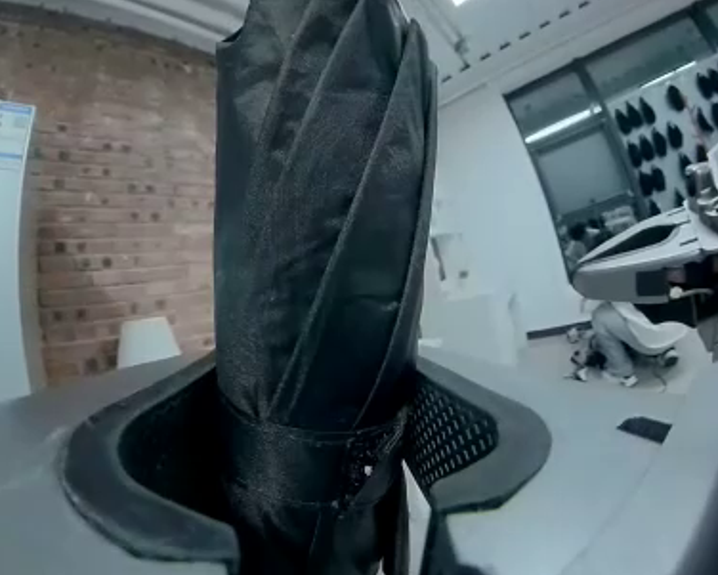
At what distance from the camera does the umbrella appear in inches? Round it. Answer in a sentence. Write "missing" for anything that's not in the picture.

The depth of the umbrella is 3 inches.

